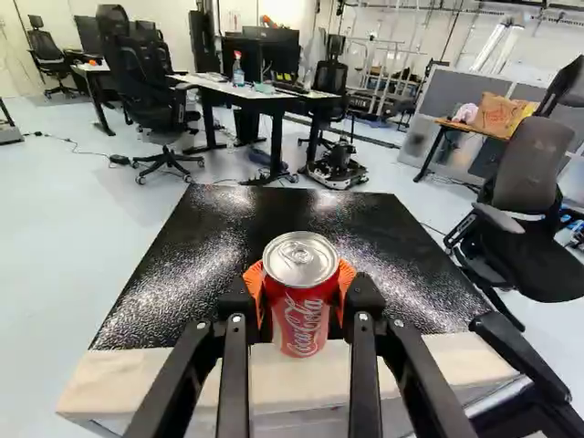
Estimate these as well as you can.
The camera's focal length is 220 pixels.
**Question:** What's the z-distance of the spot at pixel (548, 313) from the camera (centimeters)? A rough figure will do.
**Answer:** Around 129 cm.

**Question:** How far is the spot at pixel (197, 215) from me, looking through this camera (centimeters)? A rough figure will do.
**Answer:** Around 37 cm.

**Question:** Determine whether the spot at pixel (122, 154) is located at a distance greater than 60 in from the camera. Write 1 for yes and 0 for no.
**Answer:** 1

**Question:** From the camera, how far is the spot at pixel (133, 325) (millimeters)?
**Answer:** Around 215 mm.

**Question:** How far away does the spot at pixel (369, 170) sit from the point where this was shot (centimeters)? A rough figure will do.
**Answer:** Around 294 cm.

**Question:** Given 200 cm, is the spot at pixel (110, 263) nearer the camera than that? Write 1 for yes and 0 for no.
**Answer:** 1

